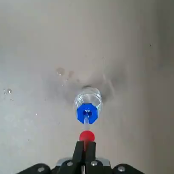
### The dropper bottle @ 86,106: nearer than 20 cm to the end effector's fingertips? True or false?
True.

